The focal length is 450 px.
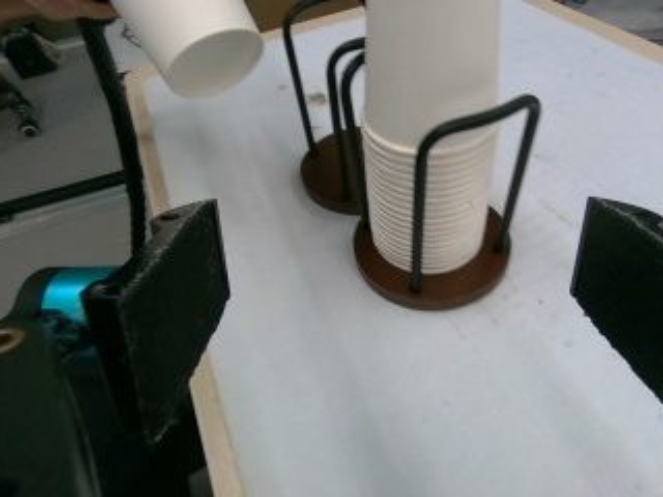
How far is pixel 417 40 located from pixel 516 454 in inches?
7.77

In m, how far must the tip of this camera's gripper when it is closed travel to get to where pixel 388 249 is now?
0.173

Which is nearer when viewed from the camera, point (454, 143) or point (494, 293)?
point (454, 143)

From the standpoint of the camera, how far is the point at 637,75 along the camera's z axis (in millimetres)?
431

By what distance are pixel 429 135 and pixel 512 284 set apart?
135mm

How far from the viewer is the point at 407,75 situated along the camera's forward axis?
0.195 meters

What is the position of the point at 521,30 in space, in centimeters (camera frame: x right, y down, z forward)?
(23.3, -26.9, 53.4)

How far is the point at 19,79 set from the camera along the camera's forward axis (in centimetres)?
220.4

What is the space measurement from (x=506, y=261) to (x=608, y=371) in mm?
85

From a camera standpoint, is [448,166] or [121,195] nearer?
[448,166]

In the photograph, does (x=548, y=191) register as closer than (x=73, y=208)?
Yes

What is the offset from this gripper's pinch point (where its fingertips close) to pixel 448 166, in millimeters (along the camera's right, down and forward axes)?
(42, -47, 111)

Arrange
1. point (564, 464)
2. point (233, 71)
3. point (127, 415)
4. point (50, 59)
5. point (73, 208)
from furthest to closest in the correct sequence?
1. point (50, 59)
2. point (73, 208)
3. point (233, 71)
4. point (564, 464)
5. point (127, 415)

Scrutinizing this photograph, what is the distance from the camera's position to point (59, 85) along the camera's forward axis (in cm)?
209.7

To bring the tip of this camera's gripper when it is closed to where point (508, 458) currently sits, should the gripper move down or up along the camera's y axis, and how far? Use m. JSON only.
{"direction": "down", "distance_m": 0.096}

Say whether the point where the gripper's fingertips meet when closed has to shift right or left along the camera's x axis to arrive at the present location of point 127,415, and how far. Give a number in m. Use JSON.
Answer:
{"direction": "left", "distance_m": 0.050}

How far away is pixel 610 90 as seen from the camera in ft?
1.373

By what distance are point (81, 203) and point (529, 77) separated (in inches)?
55.90

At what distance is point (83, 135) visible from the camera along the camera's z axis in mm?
1750

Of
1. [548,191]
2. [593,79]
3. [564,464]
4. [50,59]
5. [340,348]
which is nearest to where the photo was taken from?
[564,464]

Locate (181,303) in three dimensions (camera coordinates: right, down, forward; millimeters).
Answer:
(-28, 10, 87)

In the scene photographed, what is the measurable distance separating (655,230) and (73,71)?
259.0cm

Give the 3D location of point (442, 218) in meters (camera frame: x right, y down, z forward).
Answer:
(0.062, -0.017, 0.248)

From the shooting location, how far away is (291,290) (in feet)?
0.999

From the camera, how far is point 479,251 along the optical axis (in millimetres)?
289

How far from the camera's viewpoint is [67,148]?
5.583 ft

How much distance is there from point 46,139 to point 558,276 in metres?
1.974
